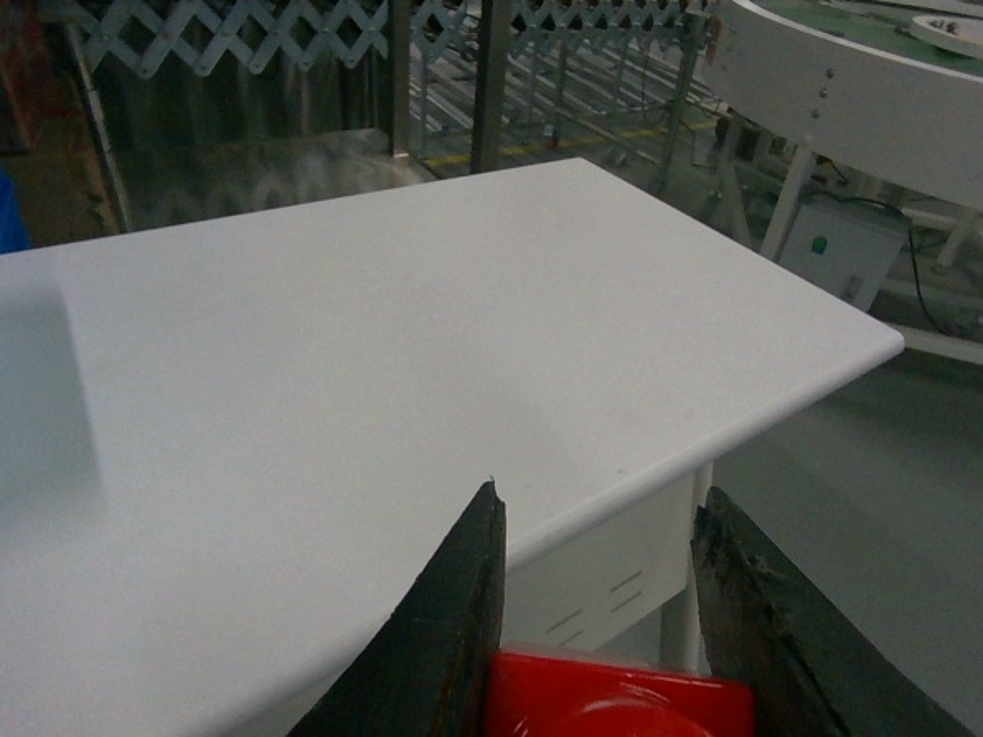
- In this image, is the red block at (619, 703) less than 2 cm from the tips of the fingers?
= no
